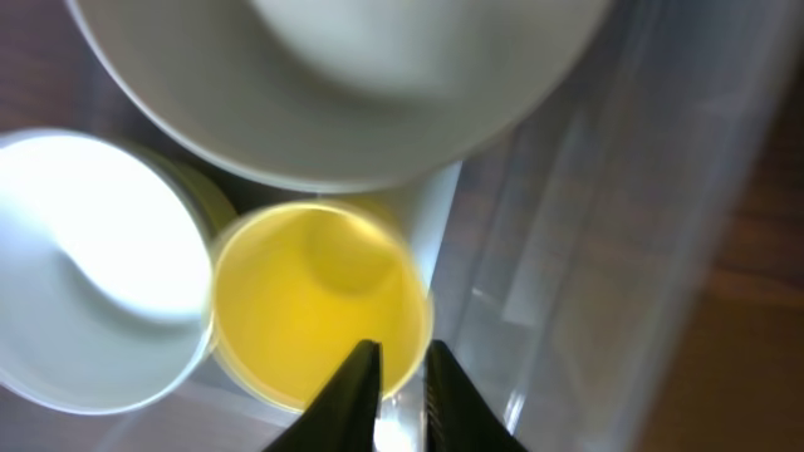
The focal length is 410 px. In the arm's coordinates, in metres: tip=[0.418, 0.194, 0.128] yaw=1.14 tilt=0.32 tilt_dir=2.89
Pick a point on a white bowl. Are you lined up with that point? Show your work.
White bowl: at (107, 269)
Where the gripper would land: (413, 263)
Error right in the image ≈ -0.163 m
Error up in the image ≈ -0.003 m
Image right, in the arm's axes = (cos(yaw), sin(yaw)) = (cos(1.14), sin(1.14)) = (0.418, 0.909)
Image up, in the arm's axes = (-sin(yaw), cos(yaw)) = (-0.909, 0.418)
Move = error right × image right + error up × image up = -0.163 × (0.418, 0.909) + (-0.003) × (-0.909, 0.418) = (-0.065, -0.149) m
Goal = tip + move = (0.418, 0.194) + (-0.065, -0.149) = (0.353, 0.045) m
Distance to move = √((-0.065)² + (-0.149)²) = 0.163 m
Lined up (within 0.02 m)? 0.163 ≥ 0.02, so no
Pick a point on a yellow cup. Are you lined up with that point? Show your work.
Yellow cup: at (319, 289)
Where the gripper would land: (413, 263)
Error right in the image ≈ -0.047 m
Error up in the image ≈ -0.012 m
Image right, in the arm's axes = (cos(yaw), sin(yaw)) = (cos(1.14), sin(1.14)) = (0.418, 0.909)
Image up, in the arm's axes = (-sin(yaw), cos(yaw)) = (-0.909, 0.418)
Move = error right × image right + error up × image up = -0.047 × (0.418, 0.909) + (-0.012) × (-0.909, 0.418) = (-0.009, -0.048) m
Goal = tip + move = (0.418, 0.194) + (-0.009, -0.048) = (0.409, 0.146) m
Distance to move = √((-0.009)² + (-0.048)²) = 0.049 m
Lined up (within 0.02 m)? 0.049 ≥ 0.02, so no
